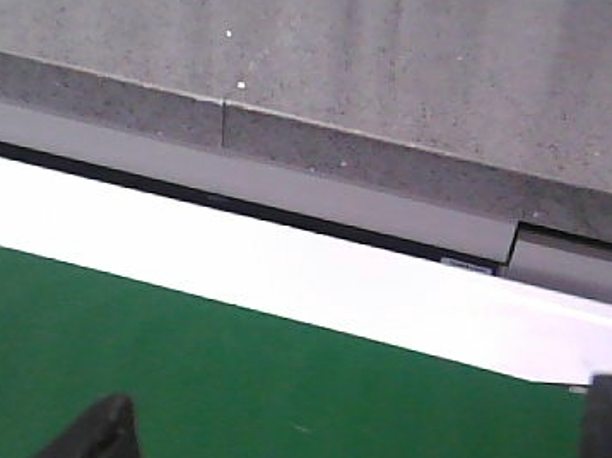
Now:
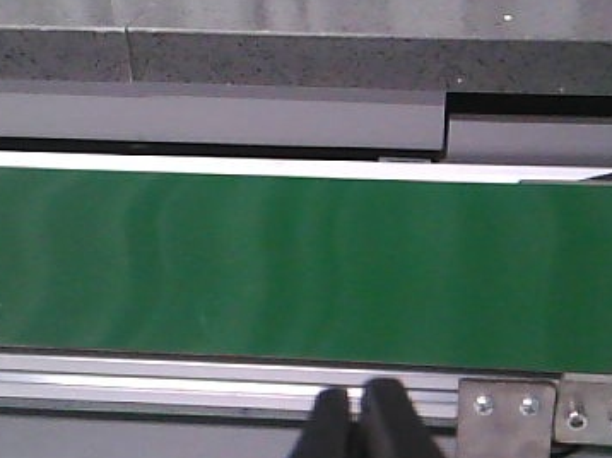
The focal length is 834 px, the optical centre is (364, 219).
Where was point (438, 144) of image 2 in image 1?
[502, 257]
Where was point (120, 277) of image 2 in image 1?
[184, 446]
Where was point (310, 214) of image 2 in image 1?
[366, 392]
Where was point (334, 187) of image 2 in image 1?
[394, 356]
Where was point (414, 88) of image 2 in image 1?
[490, 210]
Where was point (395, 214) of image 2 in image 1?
[446, 409]
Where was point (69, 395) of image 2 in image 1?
out of view
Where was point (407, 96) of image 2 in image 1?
[480, 213]
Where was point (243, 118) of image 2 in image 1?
[320, 196]
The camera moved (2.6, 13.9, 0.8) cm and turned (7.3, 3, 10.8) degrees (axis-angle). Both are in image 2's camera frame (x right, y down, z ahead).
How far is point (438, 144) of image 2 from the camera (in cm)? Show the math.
Match in image 1: (502, 257)
Lens distortion: small
Without the rotation = (502, 257) rotated by (-7.3, -3, -10.8) degrees = (474, 341)
Disparity in y = 341 - 144 = 197 px
Pixels from centre = 341 - 219 = 122 px
Depth = (focal length * move down - pixels from centre * move ahead) / disparity = (834 * 13.9 - 122 * 0.8) / 197 = (11592.6 - 97.6) / 197 = 11495 / 197 = 58.4 cm
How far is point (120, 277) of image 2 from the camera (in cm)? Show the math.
Match in image 1: (184, 446)
Lens distortion: small
Without the rotation = (184, 446) rotated by (-7.3, -3, -10.8) degrees = (187, 604)
Disparity in y = 604 - 277 = 327 px
Pixels from centre = 604 - 219 = 385 px
Depth = (focal length * move down - pixels from centre * move ahead) / disparity = (834 * 13.9 - 385 * 0.8) / 327 = (11592.6 - 308) / 327 = 11284.6 / 327 = 34.5 cm
